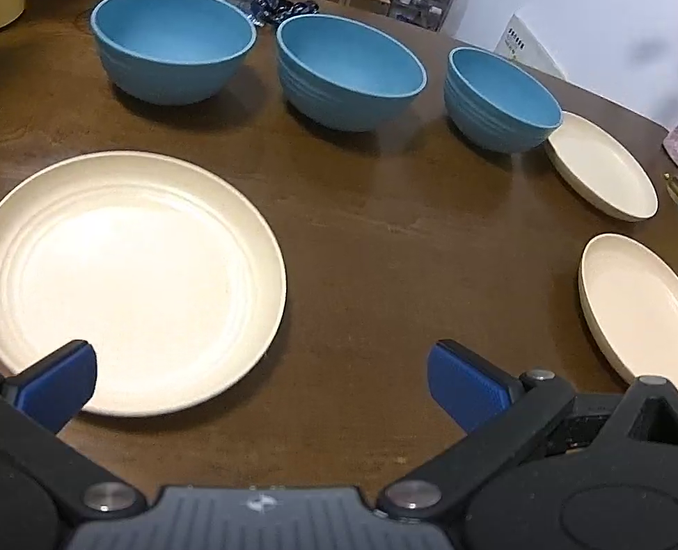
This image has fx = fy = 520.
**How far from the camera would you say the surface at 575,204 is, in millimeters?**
The surface at 575,204 sits 574 millimeters from the camera.

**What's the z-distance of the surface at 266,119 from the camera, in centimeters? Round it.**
The camera sees the surface at 266,119 at a depth of 48 centimeters.

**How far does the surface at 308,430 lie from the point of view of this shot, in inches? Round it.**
From the viewpoint of this photo, the surface at 308,430 is 12 inches away.

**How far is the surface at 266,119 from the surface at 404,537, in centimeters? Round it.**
The surface at 266,119 and the surface at 404,537 are 46 centimeters apart.

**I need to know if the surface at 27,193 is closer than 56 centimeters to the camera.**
yes

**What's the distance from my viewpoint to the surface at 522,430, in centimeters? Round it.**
In camera coordinates, the surface at 522,430 has a depth of 8 centimeters.

